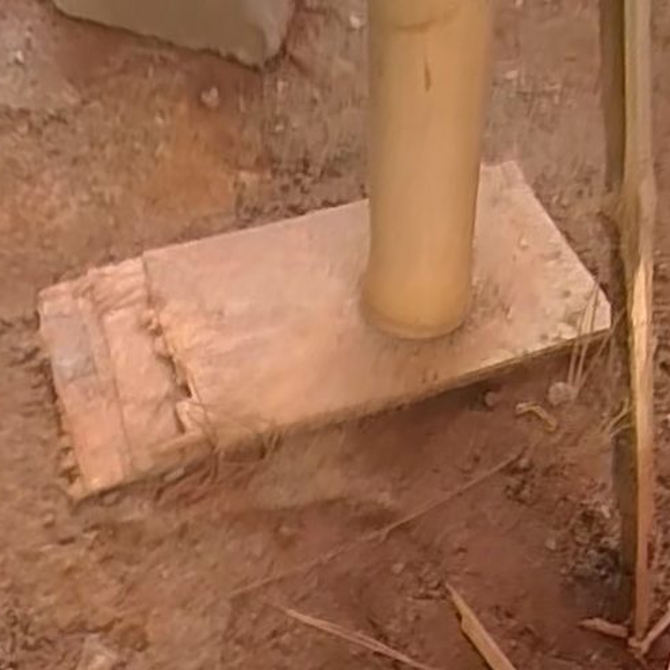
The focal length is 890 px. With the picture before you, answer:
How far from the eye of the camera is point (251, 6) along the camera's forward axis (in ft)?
2.356

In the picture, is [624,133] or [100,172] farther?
[100,172]

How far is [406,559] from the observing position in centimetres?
48.6

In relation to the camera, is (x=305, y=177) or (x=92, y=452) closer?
(x=92, y=452)

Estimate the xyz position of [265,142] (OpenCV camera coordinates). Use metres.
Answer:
(-0.053, -0.146, 0.700)

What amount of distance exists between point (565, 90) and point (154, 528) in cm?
46.4

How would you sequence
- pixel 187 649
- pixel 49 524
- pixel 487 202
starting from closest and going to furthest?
1. pixel 187 649
2. pixel 49 524
3. pixel 487 202

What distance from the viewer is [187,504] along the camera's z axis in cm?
50.2

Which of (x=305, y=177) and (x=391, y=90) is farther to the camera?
(x=305, y=177)

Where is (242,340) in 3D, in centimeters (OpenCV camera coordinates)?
(-5.8, 0.4, 55.4)

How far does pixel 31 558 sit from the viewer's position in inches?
19.05

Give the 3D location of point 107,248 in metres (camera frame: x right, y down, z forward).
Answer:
(-0.161, -0.060, 0.632)

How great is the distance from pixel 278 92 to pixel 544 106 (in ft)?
0.686

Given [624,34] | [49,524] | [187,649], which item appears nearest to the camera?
[624,34]

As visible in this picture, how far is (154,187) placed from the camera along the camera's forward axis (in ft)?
2.195

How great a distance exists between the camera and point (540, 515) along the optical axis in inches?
19.56

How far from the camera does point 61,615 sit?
18.22 inches

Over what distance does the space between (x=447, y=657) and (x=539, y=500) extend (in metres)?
0.108

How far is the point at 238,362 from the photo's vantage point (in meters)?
0.540

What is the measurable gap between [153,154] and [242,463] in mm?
279

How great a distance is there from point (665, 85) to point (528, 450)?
0.341 metres

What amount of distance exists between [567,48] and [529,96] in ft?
0.292

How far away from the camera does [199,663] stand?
0.447 meters
